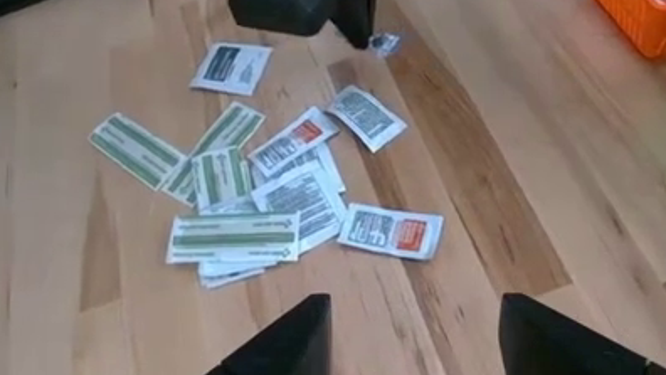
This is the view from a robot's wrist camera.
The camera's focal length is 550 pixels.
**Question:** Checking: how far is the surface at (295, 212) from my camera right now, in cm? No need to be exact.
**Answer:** 36 cm

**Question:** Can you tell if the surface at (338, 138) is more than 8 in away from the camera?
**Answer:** Yes

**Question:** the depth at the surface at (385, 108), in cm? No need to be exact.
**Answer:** 40 cm

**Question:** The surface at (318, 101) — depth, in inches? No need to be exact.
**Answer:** 16 in

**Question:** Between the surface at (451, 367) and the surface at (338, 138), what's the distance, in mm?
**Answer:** 179 mm

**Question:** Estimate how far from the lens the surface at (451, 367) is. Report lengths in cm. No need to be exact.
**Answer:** 29 cm

